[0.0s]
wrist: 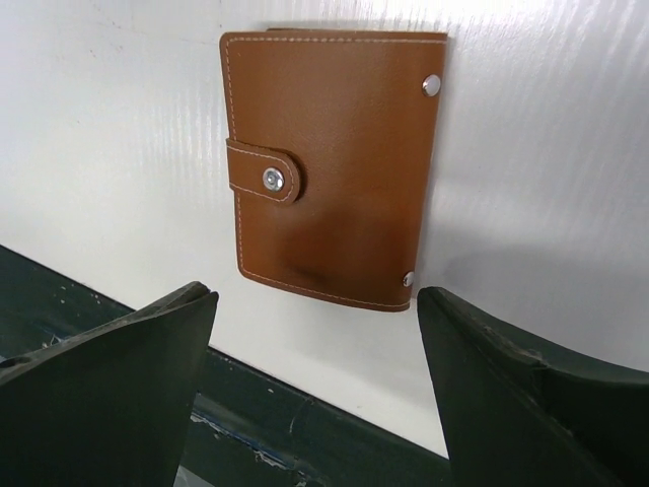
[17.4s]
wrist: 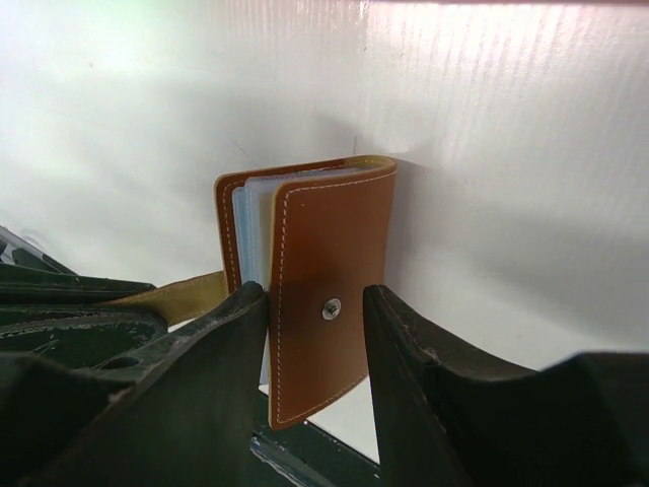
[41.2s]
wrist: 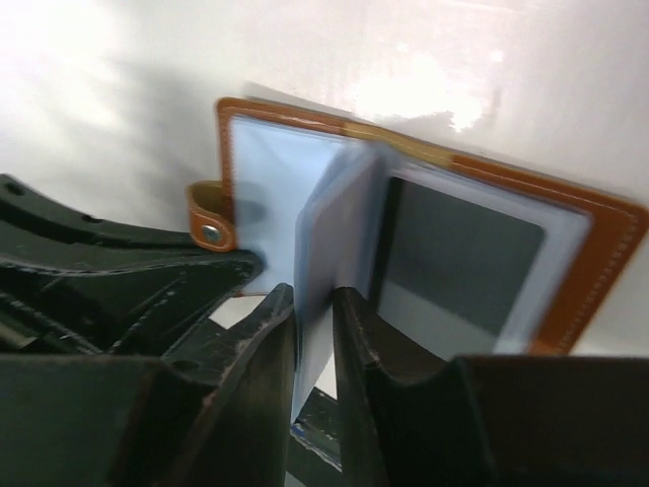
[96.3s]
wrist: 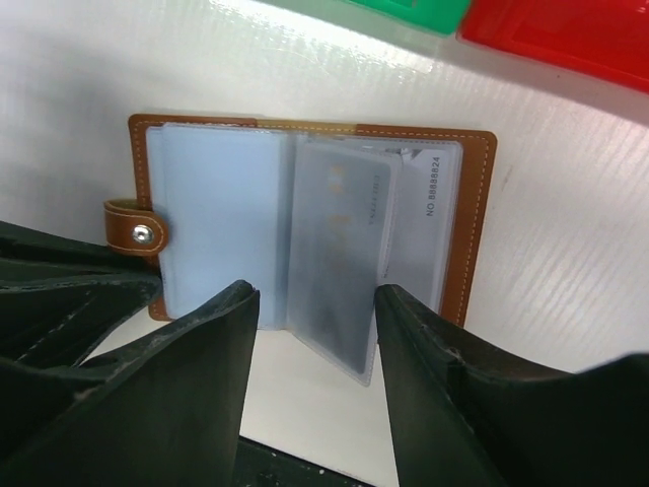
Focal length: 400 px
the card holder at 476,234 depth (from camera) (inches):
7.0
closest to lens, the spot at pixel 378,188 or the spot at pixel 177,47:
spot at pixel 378,188
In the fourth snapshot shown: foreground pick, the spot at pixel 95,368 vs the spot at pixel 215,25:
spot at pixel 95,368
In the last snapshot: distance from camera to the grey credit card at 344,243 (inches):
6.0
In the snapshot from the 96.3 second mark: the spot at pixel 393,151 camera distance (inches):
6.5
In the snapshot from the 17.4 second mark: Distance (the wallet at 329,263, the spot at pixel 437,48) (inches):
3.6
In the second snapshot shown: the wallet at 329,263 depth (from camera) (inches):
5.7
